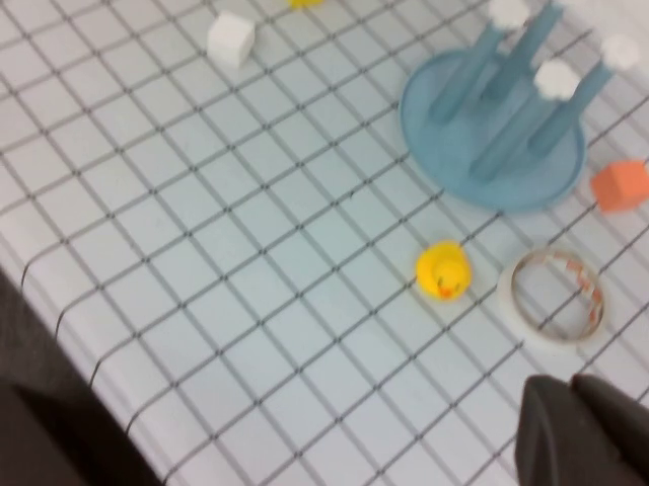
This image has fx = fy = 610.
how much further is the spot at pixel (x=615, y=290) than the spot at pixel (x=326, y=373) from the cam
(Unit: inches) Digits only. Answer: 2.9
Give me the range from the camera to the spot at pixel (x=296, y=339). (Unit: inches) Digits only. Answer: 18.7
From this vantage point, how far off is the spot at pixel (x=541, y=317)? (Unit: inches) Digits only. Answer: 20.5
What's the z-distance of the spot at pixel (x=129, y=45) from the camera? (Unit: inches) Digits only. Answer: 21.7
